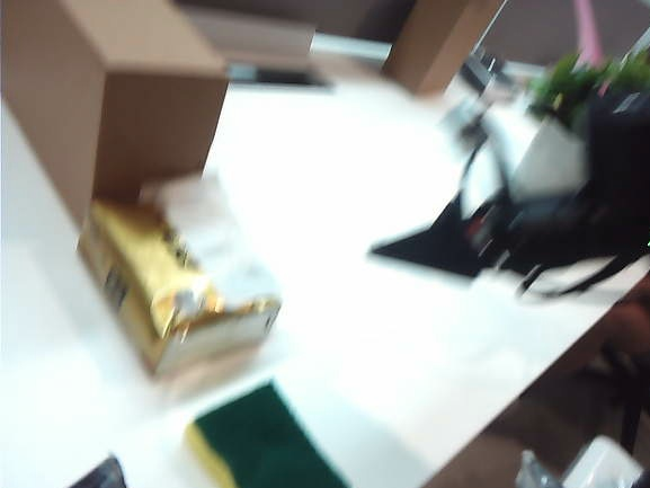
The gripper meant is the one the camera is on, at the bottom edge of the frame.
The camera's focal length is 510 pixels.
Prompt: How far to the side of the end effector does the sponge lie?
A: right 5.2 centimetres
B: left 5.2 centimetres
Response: B

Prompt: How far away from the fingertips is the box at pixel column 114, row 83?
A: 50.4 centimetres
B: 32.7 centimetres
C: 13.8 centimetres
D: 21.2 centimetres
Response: B

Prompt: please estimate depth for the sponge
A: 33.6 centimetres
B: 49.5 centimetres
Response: A

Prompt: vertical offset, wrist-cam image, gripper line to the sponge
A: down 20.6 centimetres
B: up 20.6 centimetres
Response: A

